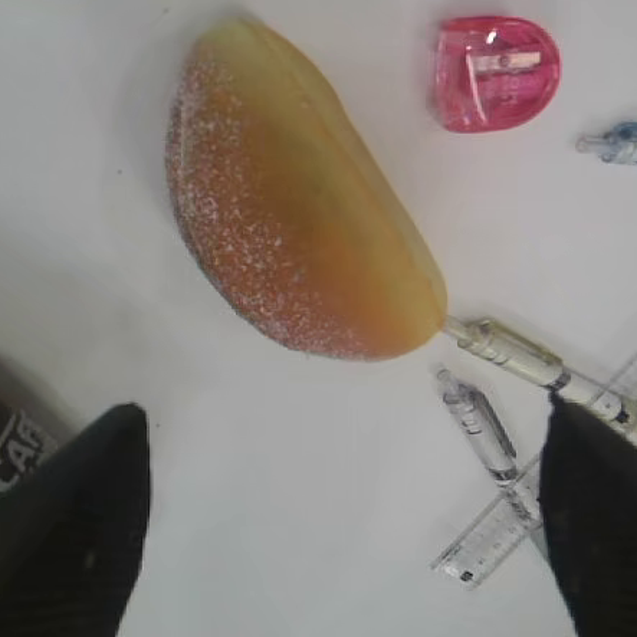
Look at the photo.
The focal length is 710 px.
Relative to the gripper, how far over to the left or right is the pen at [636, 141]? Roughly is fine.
11 centimeters to the right
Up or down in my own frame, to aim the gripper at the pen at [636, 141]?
up
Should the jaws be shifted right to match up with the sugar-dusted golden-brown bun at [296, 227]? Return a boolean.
false
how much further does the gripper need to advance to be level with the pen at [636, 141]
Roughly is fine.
approximately 16 centimeters
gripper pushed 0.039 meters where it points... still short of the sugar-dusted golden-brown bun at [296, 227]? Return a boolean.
true
